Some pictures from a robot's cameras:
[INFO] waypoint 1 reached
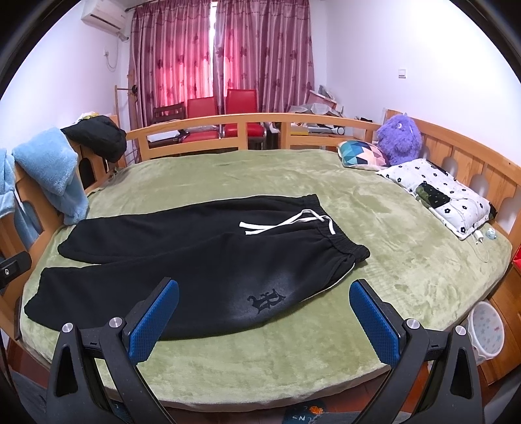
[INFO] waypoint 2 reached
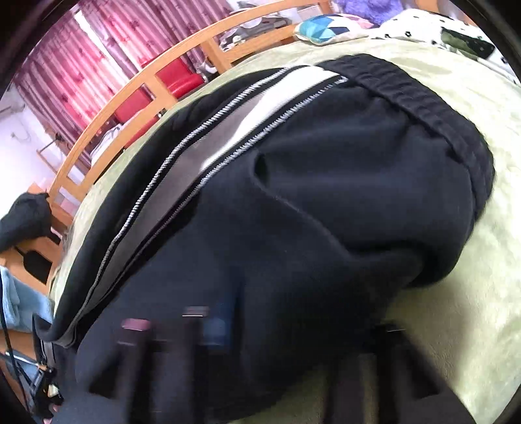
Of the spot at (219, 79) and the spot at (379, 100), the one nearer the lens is the spot at (379, 100).
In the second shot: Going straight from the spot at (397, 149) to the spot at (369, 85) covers 46 millimetres.
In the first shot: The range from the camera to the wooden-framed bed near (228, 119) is 1072 millimetres.
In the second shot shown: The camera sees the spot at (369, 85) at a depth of 84 millimetres.
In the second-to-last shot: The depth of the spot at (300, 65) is 1957 millimetres.
